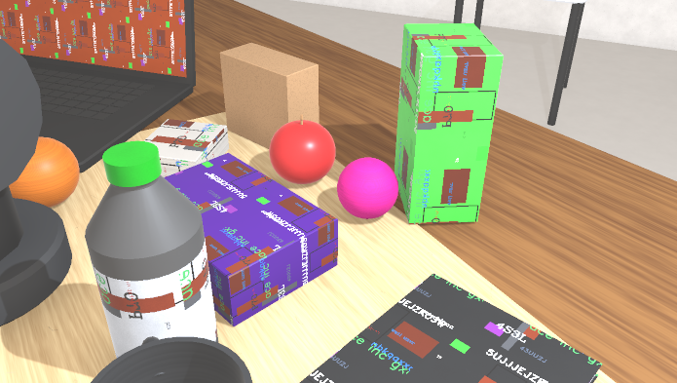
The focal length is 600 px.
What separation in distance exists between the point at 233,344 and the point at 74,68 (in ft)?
1.928

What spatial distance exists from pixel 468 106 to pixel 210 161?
0.237m

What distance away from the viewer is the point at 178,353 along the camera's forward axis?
0.285m

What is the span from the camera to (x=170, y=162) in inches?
23.78

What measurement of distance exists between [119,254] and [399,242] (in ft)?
0.871

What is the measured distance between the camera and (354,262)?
511 millimetres

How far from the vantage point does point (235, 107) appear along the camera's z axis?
691mm

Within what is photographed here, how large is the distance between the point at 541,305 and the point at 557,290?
0.025 metres

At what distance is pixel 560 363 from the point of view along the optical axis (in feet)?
1.323

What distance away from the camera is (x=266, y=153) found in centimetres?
67.3

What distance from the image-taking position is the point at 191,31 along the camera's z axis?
78.2cm

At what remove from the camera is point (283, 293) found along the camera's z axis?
471 mm

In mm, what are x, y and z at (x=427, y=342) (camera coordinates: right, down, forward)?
(61, 104, 419)

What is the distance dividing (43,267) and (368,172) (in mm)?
270

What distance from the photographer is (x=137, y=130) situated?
2.325ft

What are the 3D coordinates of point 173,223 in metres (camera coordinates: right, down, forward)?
(-0.094, 0.018, 0.348)

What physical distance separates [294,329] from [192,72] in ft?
1.542

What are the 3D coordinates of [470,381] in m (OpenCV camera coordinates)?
(0.085, 0.123, 0.390)
